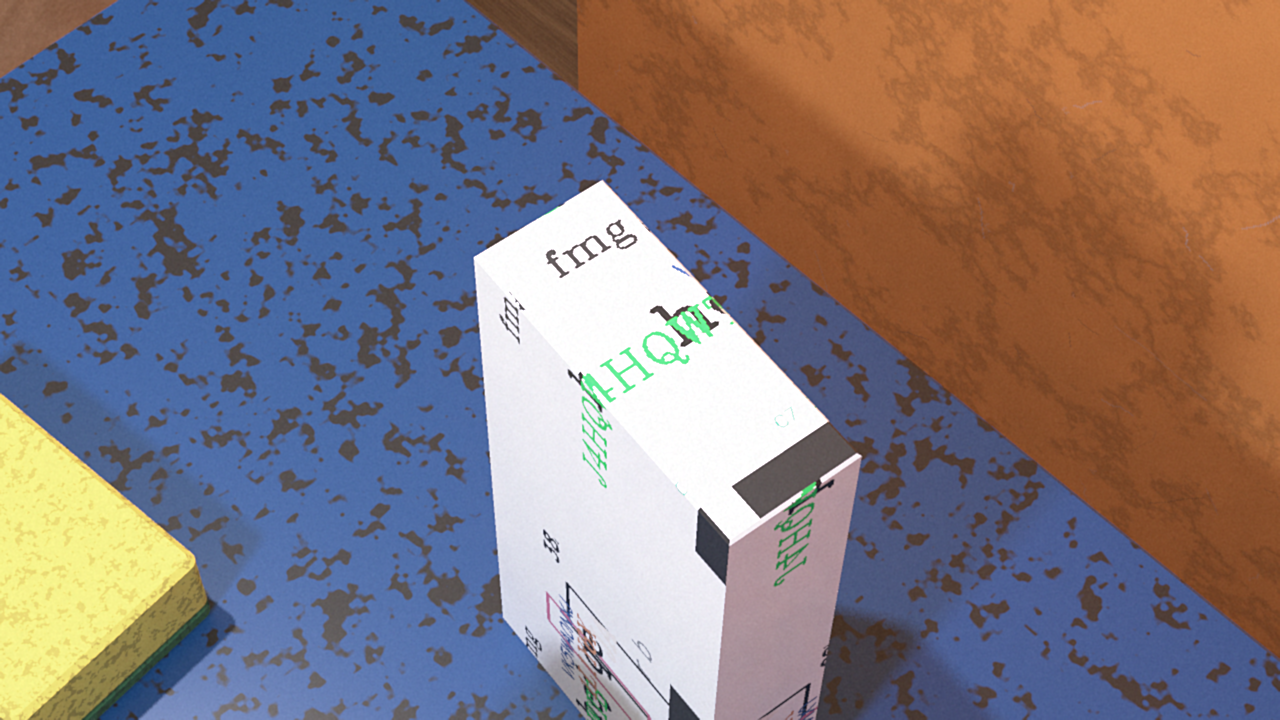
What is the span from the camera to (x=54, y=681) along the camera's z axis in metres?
0.653

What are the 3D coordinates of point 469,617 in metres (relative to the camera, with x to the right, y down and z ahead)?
(-0.050, 0.076, 0.702)

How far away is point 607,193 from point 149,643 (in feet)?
0.713

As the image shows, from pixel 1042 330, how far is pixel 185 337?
369mm

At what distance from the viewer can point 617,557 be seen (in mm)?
578

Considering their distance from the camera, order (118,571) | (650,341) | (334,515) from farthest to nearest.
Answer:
(334,515)
(118,571)
(650,341)

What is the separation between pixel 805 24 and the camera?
95.4 cm

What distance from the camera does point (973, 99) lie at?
2.948 feet

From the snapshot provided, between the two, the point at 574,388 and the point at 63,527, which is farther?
the point at 63,527

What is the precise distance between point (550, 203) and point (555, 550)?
0.637 feet

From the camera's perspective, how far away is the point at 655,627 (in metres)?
0.582

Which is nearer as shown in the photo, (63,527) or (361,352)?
(63,527)

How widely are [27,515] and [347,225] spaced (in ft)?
0.505

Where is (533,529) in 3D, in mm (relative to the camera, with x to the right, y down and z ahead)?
(-28, 44, 626)

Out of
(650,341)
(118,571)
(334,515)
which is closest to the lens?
(650,341)

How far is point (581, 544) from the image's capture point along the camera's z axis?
1.959 feet

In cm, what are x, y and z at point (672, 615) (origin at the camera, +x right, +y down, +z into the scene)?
(0.8, 6.1, 56.6)

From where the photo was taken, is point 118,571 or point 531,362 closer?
point 531,362

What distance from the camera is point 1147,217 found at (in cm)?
86.3

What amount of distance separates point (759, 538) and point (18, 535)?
259 millimetres

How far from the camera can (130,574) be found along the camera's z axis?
26.42 inches

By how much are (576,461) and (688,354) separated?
0.158ft

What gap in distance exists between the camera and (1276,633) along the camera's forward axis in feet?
3.182
